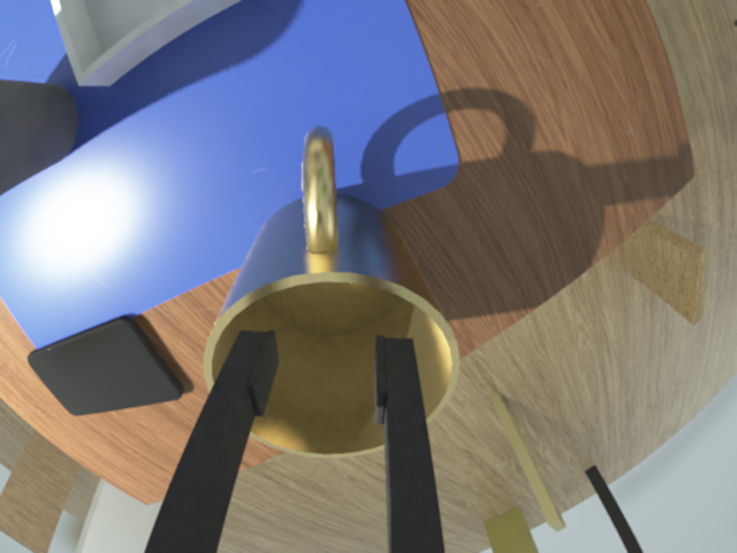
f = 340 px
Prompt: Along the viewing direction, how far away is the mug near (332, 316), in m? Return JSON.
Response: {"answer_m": 0.199}

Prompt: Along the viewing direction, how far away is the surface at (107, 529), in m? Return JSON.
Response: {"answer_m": 0.890}

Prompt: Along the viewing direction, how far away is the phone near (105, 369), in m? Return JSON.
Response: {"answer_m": 0.197}

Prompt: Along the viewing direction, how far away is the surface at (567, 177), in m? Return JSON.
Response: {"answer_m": 0.179}

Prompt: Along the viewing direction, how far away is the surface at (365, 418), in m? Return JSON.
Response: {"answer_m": 0.147}

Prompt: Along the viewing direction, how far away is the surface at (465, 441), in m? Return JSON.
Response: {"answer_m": 1.638}

